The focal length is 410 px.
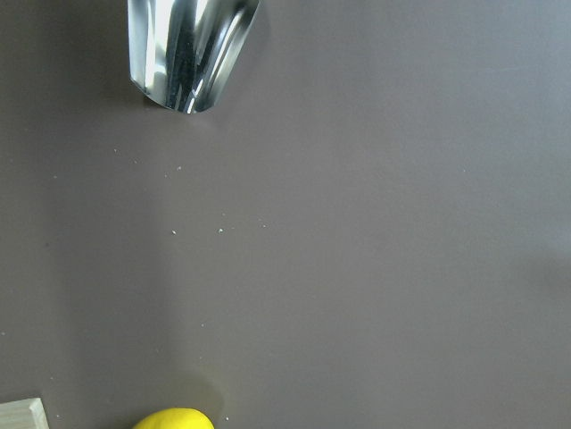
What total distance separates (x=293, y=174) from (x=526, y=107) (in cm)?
21.6

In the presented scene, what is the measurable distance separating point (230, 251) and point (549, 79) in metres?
0.320

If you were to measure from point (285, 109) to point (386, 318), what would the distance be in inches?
8.30

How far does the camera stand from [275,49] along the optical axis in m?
0.343

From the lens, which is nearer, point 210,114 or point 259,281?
point 210,114

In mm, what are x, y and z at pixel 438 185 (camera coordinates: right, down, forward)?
(136, -25, 370)

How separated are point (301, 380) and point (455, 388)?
0.151 metres

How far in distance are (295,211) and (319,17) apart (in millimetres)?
163

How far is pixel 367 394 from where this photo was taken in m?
0.392

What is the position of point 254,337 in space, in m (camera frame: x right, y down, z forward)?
(-0.029, 0.113, 0.375)

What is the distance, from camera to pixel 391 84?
35.4 cm

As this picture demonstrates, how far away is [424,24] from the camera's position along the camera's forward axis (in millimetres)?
350

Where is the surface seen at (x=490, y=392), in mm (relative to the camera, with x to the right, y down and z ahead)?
(199, 175, 402)

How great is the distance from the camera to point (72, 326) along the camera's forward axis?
0.361m

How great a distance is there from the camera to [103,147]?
1.123 ft

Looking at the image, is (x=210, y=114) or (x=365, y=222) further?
(x=365, y=222)

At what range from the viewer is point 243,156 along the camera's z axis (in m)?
0.352

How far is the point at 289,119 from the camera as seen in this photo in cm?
35.1

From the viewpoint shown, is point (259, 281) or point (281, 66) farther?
point (259, 281)

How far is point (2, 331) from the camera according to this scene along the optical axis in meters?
0.356

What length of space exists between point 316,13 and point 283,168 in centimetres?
13.0
